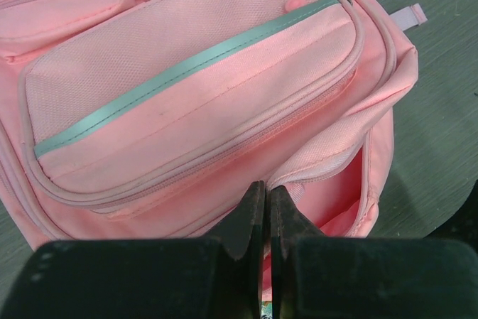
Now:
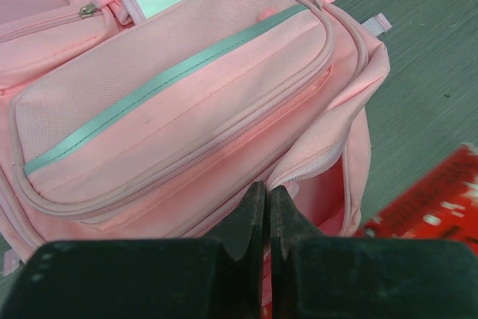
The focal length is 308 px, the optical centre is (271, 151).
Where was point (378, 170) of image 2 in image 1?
[397, 169]
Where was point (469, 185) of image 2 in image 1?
moved
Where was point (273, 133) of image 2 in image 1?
[296, 132]
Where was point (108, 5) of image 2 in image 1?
out of view
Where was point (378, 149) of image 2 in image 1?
[399, 147]
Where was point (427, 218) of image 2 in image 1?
moved
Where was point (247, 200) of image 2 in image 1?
on the gripper
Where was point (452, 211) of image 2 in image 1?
moved
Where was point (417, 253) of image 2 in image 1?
on the gripper
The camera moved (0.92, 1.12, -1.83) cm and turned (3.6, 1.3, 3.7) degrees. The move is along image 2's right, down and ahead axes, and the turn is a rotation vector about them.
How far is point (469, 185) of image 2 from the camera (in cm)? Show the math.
In image 1: it moved, so can't triangulate
Depth: about 11.6 cm
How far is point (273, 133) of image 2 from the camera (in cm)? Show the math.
In image 1: (296, 132)
Lens distortion: small
With the camera's turn undone = (296, 132) rotated by (-3.6, -1.3, -3.7) degrees = (288, 150)
Disparity in y = 150 - 133 = 17 px
Pixels from centre = 150 - 151 = -1 px
Depth = (focal length * move down - pixels from centre * move ahead) / disparity = (308 * 1.12 - (-1) * (-1.83)) / 17 = (344.96 - 1.83) / 17 = 343.13 / 17 = 20.2 cm
